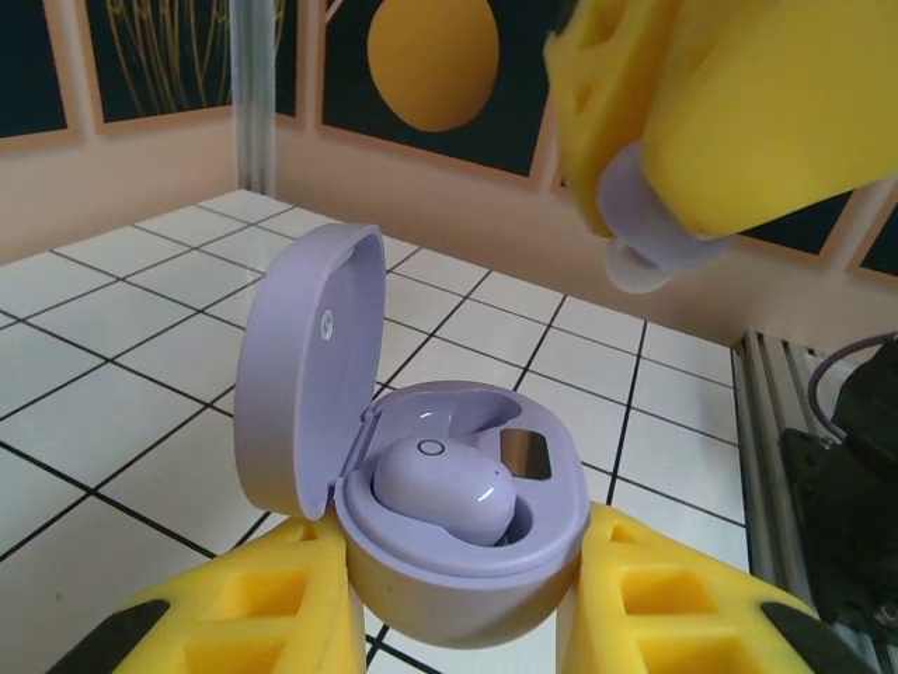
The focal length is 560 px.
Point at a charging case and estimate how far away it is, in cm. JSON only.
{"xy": [462, 584], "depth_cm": 7.0}
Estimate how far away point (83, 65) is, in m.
0.56
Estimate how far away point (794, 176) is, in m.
0.07
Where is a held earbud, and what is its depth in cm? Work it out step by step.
Location: (654, 232)
Edge pixels: (598, 187), (683, 270)
Apparent size = √((683 - 598)² + (270 - 187)²) = 119 px
Actual size ≈ 1.7 cm
Depth = focal length × actual size / apparent size = 560 × 1.7 / 119 = 8.0 cm
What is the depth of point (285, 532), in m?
0.08
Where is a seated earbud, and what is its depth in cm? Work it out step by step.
Location: (442, 486)
Edge pixels: (381, 457), (514, 513)
Apparent size = √((514 - 381)² + (513 - 457)²) = 144 px
Actual size ≈ 2.1 cm
Depth = focal length × actual size / apparent size = 560 × 2.1 / 144 = 8.2 cm
